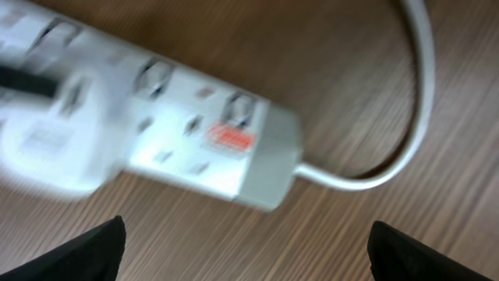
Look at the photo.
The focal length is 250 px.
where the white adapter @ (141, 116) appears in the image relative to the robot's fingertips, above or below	Above.
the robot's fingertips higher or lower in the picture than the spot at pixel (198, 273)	Higher.
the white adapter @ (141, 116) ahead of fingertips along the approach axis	57 mm.
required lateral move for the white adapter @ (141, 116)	Left.
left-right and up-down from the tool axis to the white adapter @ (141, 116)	57 mm left; 26 mm up.
